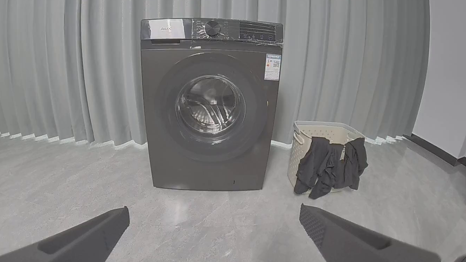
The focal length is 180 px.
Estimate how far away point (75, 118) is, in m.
1.294
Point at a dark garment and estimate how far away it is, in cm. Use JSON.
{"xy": [354, 162], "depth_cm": 76.5}
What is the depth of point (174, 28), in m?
0.674
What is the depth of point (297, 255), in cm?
57.0
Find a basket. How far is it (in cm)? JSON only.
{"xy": [338, 132], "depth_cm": 101.1}
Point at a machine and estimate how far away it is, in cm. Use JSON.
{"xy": [211, 74], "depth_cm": 74.3}
